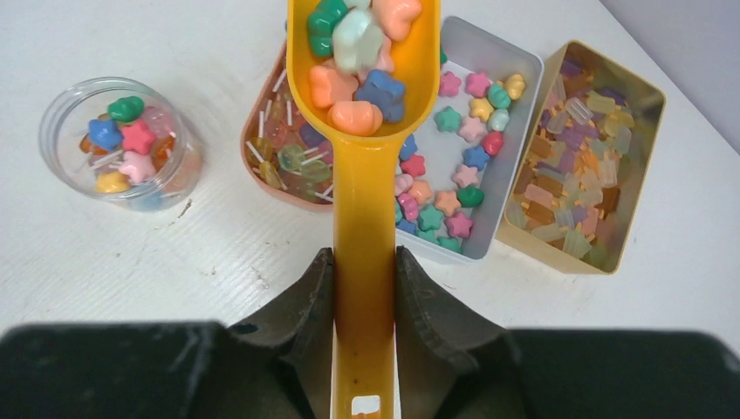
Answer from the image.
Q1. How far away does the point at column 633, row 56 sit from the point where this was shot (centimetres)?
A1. I'd estimate 41.4 centimetres.

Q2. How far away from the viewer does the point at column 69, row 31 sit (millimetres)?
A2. The camera is 308 millimetres from the point at column 69, row 31.

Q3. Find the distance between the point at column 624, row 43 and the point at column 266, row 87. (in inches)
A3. Approximately 15.6 inches.

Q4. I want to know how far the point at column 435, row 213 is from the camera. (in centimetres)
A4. Approximately 32.5 centimetres.

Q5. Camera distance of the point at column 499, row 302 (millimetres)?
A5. It's about 342 millimetres away.

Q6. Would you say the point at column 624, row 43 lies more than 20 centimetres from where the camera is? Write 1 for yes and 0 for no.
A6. 1

